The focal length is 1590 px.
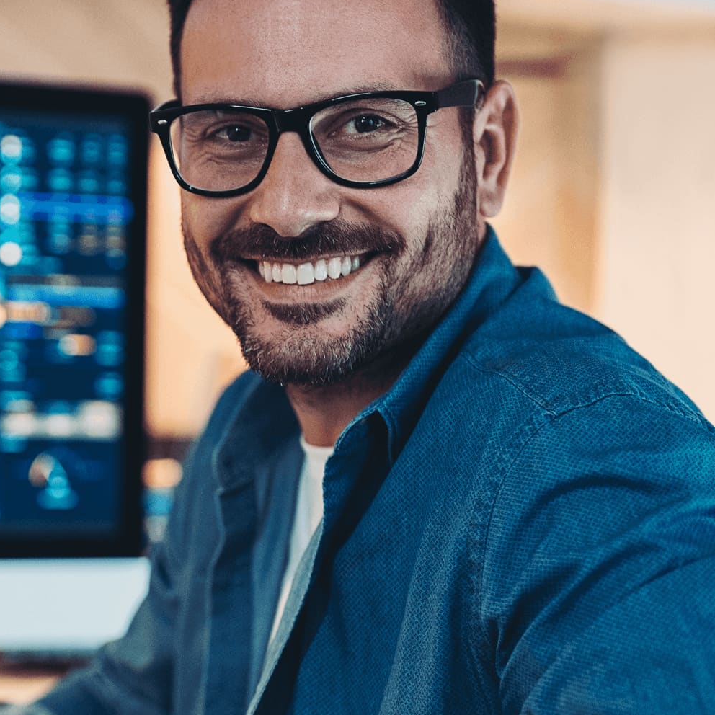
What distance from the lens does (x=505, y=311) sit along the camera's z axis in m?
0.94

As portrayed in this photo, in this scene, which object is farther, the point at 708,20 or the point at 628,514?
the point at 708,20

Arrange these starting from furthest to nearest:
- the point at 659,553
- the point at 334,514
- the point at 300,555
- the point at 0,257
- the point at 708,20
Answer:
the point at 708,20 → the point at 0,257 → the point at 300,555 → the point at 334,514 → the point at 659,553

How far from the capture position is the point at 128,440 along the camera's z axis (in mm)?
1376

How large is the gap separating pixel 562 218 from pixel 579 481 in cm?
119

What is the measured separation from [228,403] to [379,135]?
31 cm

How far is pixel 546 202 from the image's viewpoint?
193 cm

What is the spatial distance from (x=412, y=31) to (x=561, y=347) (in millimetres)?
220

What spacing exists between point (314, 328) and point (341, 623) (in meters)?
0.17

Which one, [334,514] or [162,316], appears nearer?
[334,514]

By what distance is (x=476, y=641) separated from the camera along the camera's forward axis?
31.6 inches

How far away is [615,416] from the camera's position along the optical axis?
0.79 metres

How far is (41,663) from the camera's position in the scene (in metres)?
1.45

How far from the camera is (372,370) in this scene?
3.30ft

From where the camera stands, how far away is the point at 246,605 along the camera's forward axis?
109 centimetres

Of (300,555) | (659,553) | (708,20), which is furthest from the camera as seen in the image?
(708,20)

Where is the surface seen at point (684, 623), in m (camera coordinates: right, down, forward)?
(0.14, 0.11, 0.70)

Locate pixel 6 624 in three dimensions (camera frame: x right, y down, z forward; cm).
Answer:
(-29, 22, 132)

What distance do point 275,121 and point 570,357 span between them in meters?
0.23

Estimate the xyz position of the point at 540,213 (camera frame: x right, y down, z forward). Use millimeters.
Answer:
(222, -175, 1932)

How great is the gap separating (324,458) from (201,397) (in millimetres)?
718

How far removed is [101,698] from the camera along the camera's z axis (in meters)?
1.16
